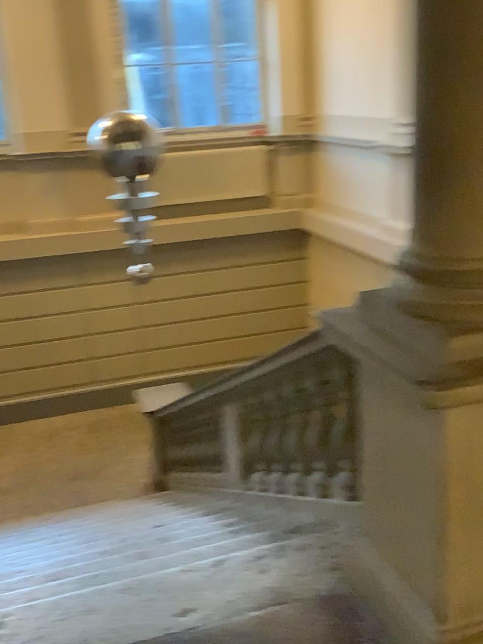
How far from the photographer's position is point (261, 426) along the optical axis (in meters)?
3.96

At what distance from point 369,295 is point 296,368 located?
1212 mm

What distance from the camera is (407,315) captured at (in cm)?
200

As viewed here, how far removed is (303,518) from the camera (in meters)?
3.38

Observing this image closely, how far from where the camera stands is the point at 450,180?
191cm

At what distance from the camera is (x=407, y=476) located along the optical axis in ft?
6.71

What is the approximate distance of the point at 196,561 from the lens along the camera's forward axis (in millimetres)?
2884

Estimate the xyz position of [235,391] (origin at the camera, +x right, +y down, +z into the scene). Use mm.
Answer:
(-32, 343, 3993)

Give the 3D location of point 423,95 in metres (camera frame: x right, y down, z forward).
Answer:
(0.42, -0.52, 1.87)

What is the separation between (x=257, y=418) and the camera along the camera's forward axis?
3987mm

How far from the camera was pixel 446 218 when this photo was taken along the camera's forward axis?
1.94m

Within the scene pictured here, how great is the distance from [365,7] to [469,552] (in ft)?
4.61

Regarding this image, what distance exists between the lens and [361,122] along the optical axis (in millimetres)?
2071

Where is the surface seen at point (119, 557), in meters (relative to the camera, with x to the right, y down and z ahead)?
(-0.50, 0.96, 3.31)
